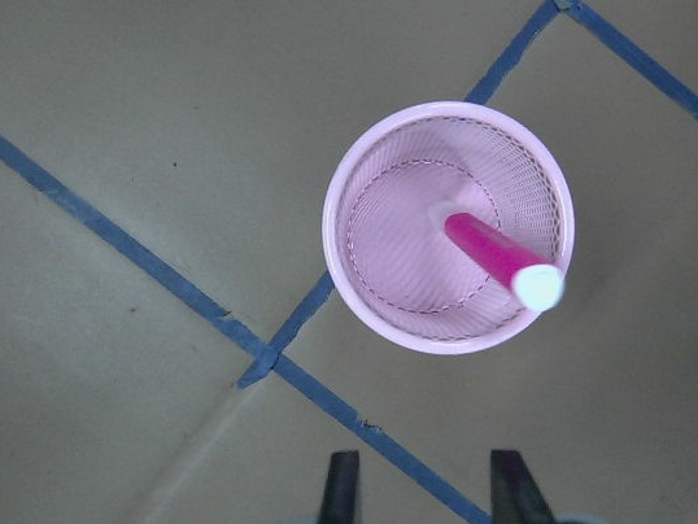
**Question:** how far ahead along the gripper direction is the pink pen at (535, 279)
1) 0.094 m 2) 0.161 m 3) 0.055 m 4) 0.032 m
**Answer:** 4)

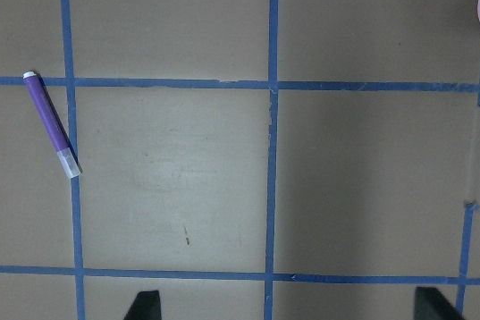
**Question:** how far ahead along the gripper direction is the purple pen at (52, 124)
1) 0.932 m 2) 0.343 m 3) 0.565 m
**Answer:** 2)

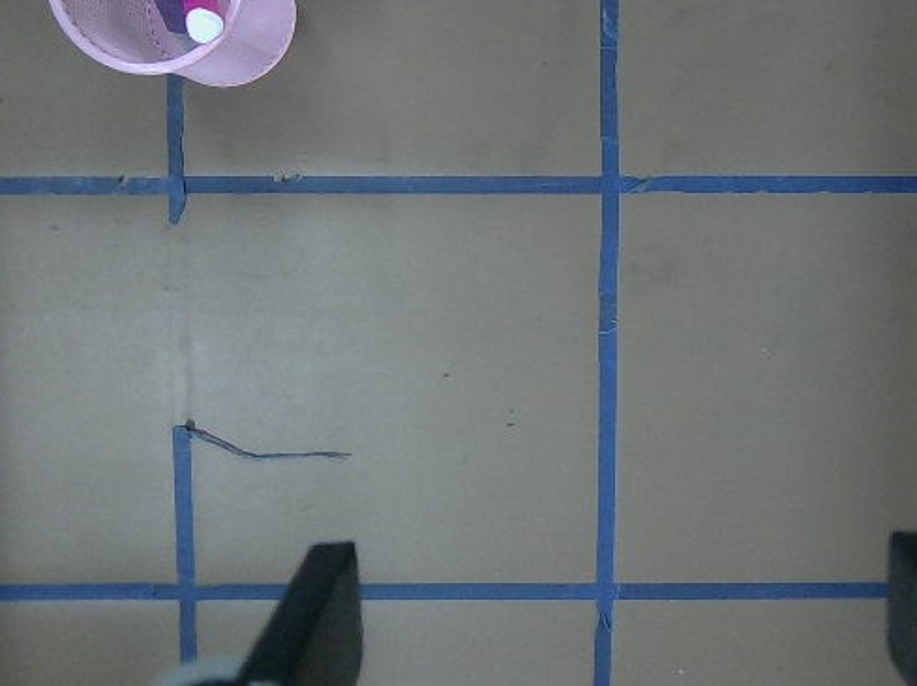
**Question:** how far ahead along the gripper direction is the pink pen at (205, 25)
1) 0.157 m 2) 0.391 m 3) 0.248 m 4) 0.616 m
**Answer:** 3)

